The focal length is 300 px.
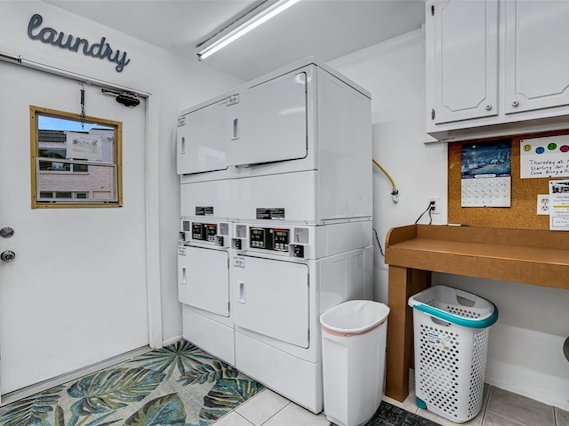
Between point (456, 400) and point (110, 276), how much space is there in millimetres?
2620

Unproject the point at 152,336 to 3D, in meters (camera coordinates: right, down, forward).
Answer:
(-1.17, 1.10, 2.70)

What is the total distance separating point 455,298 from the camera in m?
2.16

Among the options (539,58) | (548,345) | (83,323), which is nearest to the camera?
(539,58)

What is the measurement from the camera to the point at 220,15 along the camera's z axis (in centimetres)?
223

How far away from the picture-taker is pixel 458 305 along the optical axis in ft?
7.02

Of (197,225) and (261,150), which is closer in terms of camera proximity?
(261,150)

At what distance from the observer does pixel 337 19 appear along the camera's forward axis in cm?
230

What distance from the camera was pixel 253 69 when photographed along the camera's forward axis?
318 cm

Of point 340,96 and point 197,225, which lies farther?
point 197,225

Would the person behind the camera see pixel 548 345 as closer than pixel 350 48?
Yes

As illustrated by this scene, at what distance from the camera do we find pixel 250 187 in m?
2.17

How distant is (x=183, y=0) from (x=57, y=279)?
2188 mm

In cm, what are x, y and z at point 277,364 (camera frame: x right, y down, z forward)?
(-4, 102, 203)

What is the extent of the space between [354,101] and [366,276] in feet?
4.31

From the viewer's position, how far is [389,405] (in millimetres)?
1947

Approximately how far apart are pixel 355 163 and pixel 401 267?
789 mm

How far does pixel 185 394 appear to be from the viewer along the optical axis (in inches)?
82.1

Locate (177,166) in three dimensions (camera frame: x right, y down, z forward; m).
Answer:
(-0.98, -0.43, 2.77)

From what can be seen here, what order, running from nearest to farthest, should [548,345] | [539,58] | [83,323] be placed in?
[539,58] < [548,345] < [83,323]

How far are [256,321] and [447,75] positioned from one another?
2.04m

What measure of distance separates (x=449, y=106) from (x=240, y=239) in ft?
5.39

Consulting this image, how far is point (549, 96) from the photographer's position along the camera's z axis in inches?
62.1
